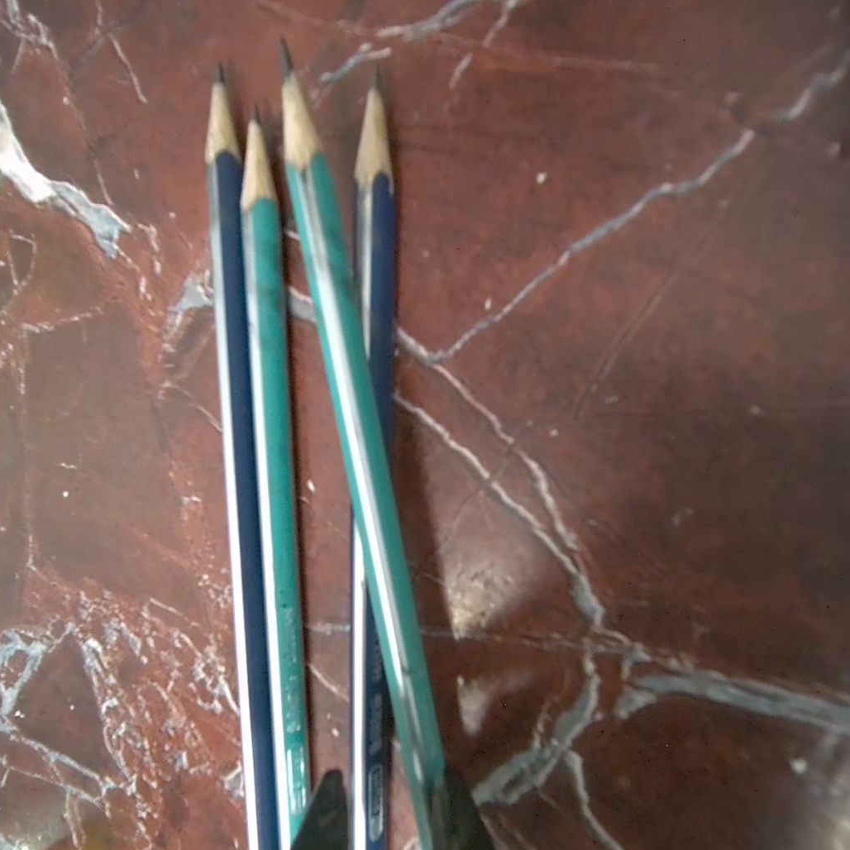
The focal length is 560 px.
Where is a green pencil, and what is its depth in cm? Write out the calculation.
Position in the image: (375, 518)
Edges: (286, 48), (429, 803)
Size in pixels = √((429 - 286)² + (803 - 48)²) = 768 px
Physical size ≈ 12.8 cm
Depth = focal length × physical size / size in pixels = 560 × 12.8 / 768 = 9.3 cm
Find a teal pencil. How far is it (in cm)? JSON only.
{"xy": [260, 204], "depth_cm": 10.3}
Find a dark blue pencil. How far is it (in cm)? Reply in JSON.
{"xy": [226, 169], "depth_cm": 10.5}
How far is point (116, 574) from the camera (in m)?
0.142
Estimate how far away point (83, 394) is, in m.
0.139
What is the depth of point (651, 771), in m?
0.090
